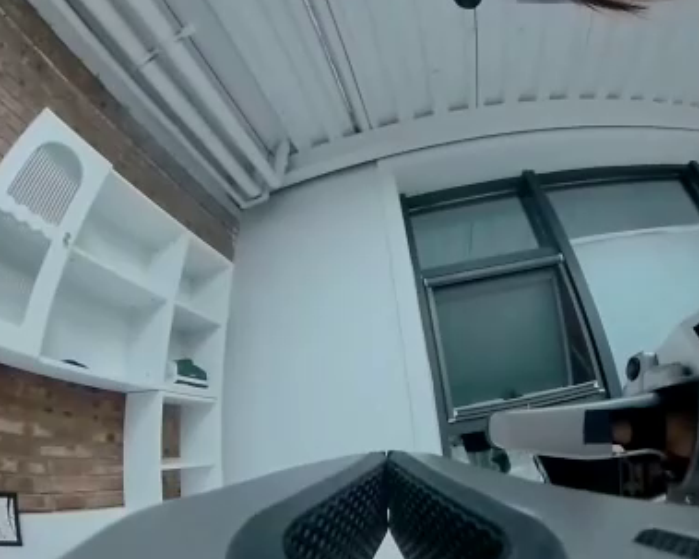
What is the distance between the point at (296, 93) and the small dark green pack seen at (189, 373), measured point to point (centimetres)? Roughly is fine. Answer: 164
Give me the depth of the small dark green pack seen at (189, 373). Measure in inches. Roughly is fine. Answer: 37
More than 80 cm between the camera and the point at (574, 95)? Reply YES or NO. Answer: YES.
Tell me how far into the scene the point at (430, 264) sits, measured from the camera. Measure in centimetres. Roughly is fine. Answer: 179
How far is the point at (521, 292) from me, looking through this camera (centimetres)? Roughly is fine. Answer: 148
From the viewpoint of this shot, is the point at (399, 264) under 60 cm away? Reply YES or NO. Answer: NO.
